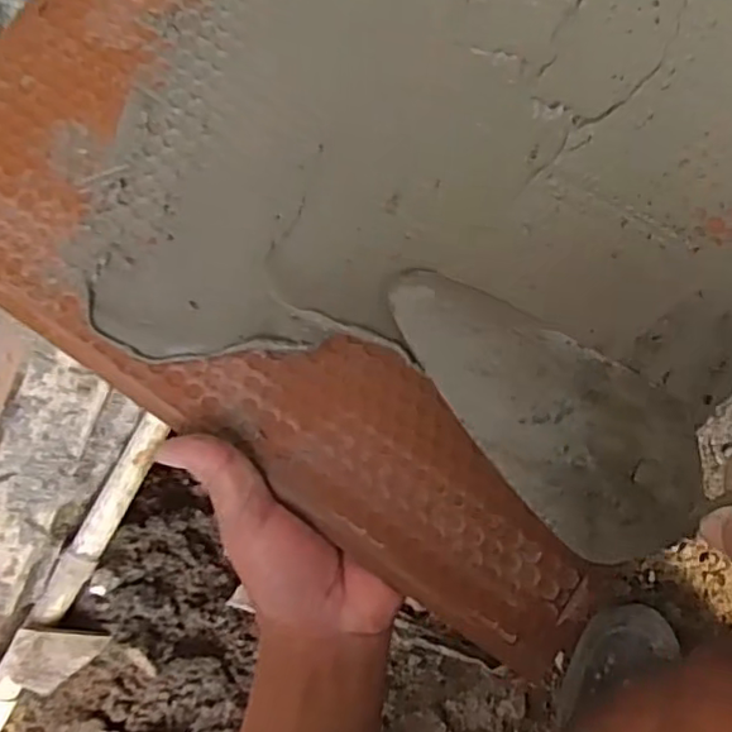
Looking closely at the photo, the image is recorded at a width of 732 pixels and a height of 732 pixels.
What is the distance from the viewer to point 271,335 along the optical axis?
0.348 meters

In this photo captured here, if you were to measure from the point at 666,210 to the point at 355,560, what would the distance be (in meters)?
0.227

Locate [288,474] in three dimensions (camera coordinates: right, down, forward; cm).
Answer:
(-3.2, 4.9, 35.4)

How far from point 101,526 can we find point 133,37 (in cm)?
46.1

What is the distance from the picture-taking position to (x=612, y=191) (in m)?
0.331

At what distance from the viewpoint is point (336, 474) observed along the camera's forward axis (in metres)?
0.349

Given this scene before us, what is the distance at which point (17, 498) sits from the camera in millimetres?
688

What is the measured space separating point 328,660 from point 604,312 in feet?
0.672

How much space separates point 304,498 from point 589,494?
0.135m

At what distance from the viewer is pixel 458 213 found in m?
0.345

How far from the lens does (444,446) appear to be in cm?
34.1

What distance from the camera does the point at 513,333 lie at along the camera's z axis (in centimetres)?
33.2

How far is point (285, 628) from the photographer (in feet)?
1.119

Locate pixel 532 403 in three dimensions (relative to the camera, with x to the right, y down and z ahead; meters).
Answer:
(0.077, 0.016, 0.313)

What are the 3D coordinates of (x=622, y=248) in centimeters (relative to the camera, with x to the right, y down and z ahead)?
(12.9, -5.9, 33.0)

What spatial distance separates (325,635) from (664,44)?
1.096 ft

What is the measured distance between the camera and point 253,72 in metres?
0.362

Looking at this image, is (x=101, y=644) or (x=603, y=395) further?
(x=101, y=644)

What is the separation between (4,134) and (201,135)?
0.098 metres
